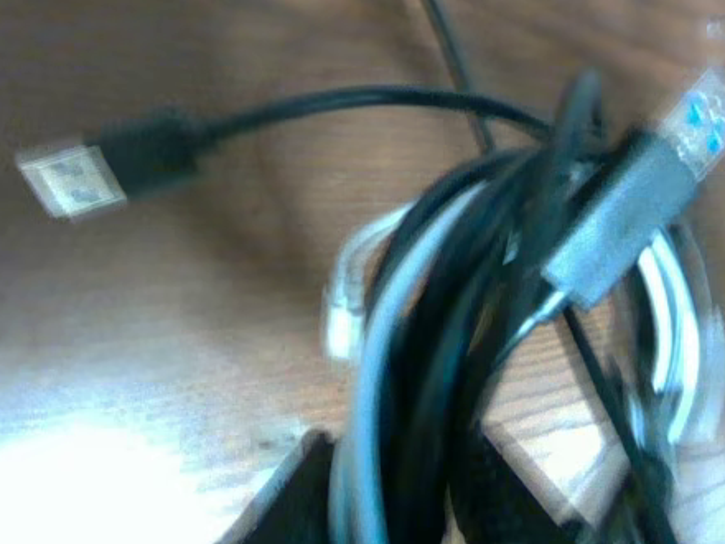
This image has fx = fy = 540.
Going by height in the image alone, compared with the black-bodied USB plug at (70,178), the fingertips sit lower.
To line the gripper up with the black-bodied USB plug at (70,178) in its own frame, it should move 8.6 cm left and 2.9 cm up.
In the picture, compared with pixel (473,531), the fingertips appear higher.
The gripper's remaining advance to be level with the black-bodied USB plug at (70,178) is 6.5 cm.
